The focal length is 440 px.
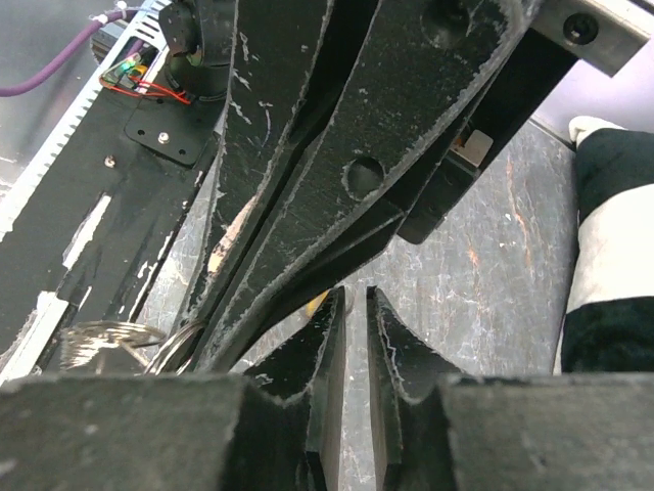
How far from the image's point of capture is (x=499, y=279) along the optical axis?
56.6cm

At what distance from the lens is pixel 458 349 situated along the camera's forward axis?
1.684ft

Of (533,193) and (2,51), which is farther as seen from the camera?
(533,193)

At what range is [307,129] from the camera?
0.298ft

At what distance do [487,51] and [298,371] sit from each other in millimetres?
62

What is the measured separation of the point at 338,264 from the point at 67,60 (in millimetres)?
423

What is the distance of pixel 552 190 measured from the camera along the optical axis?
0.653 m

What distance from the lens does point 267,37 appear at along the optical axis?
0.268 ft

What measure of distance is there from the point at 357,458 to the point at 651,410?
1.480ft

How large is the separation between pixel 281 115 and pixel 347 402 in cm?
40.4

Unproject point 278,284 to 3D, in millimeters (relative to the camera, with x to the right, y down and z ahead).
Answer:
(-11, 9, 102)

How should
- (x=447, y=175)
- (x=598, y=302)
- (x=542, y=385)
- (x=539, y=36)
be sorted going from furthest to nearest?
(x=598, y=302) → (x=447, y=175) → (x=539, y=36) → (x=542, y=385)

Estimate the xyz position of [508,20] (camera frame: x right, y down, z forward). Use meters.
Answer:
(0.027, -0.033, 0.062)

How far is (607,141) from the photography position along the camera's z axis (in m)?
0.609

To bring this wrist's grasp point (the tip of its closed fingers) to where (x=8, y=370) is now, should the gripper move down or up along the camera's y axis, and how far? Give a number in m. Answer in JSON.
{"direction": "down", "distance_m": 0.078}

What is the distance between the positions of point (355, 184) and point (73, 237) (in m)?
0.373

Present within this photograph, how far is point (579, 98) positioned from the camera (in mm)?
698

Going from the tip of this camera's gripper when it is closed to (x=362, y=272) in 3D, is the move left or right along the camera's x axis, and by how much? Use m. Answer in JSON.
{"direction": "right", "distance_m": 0.030}

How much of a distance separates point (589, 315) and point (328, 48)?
0.563 metres

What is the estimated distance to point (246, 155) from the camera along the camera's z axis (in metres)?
0.095

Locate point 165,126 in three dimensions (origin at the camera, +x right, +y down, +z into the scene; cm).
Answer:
(-15.6, -11.5, 44.1)

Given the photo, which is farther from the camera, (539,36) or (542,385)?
(539,36)

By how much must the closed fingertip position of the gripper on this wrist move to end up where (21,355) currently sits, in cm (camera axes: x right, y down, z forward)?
(-24.5, 6.8, 20.8)

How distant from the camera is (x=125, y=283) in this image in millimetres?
399

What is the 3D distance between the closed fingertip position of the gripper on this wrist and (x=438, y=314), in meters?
0.393

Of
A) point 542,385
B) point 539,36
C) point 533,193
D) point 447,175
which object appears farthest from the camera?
point 533,193

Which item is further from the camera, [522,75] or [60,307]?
[60,307]
